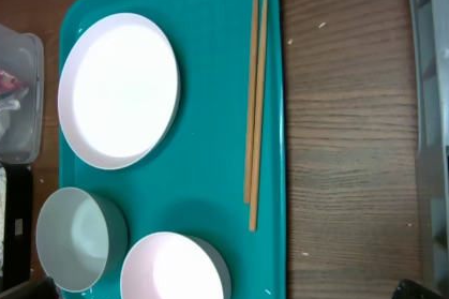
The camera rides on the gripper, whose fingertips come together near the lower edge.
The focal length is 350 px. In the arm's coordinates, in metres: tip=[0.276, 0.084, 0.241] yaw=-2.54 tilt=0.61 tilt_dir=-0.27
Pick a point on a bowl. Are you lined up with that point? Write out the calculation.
Bowl: at (81, 230)
Spot straight below the gripper: (333, 213)
Offset right in the image ≈ -0.315 m
Offset up in the image ≈ -0.038 m
Image right, in the arm's axes = (cos(yaw), sin(yaw)) = (cos(-2.54), sin(-2.54)) = (-0.824, -0.566)
Image up, in the arm's axes = (-sin(yaw), cos(yaw)) = (0.566, -0.824)
Move = offset right · image right + offset up · image up = -0.315 · (-0.824, -0.566) + (-0.038) · (0.566, -0.824) = (0.238, 0.210) m
New position = tip + move = (0.276, 0.084) + (0.238, 0.210) = (0.514, 0.294) m
Length of the move = √(0.238² + 0.210²) = 0.317 m
Lined up (within 0.02 m)? 0.317 ≥ 0.02, so no
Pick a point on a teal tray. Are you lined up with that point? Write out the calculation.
Teal tray: at (177, 192)
Spot straight below the gripper: (333, 213)
Offset right in the image ≈ -0.170 m
Offset up in the image ≈ 0.015 m
Image right, in the arm's axes = (cos(yaw), sin(yaw)) = (cos(-2.54), sin(-2.54)) = (-0.824, -0.566)
Image up, in the arm's axes = (-sin(yaw), cos(yaw)) = (0.566, -0.824)
Move = offset right · image right + offset up · image up = -0.170 · (-0.824, -0.566) + 0.015 · (0.566, -0.824) = (0.149, 0.084) m
New position = tip + move = (0.276, 0.084) + (0.149, 0.084) = (0.425, 0.168) m
Length of the move = √(0.149² + 0.084²) = 0.171 m
Lined up (within 0.02 m)? 0.171 ≥ 0.02, so no
